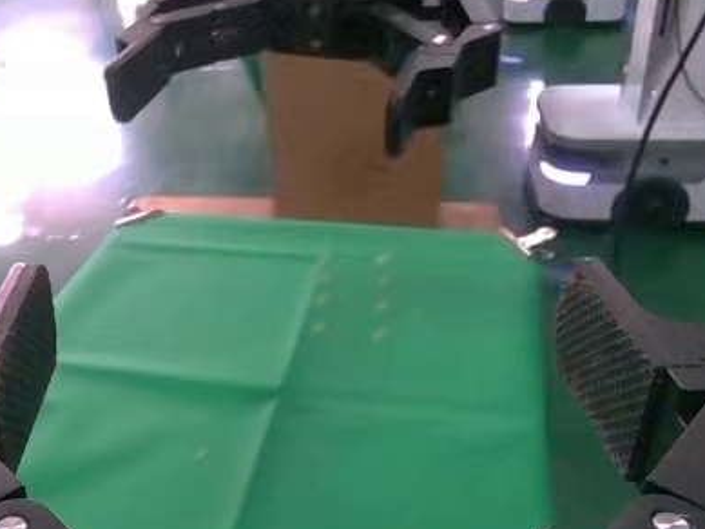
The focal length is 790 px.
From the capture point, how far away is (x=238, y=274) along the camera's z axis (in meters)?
0.91

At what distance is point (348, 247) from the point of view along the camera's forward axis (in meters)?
0.98

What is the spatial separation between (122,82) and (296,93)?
118.0 cm

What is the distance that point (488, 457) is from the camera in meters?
0.71

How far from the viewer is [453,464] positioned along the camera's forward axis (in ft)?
2.31

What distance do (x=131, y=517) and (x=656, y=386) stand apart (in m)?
0.57

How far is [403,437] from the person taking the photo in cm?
72.4

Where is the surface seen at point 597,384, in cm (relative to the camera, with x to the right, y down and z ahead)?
(4.2, 2.1, 14.5)

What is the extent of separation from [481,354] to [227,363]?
25.9 cm

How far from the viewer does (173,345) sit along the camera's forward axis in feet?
2.61

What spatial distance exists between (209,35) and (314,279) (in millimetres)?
644

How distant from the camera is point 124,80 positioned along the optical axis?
263mm

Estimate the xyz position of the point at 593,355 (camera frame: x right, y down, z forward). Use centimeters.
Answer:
(4.2, 1.6, 14.6)

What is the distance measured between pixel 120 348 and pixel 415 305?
0.33 meters

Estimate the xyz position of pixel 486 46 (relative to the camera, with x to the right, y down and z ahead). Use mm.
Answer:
(42, -71, 260)

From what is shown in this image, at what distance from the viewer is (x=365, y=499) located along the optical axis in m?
0.66

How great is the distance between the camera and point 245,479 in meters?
0.66
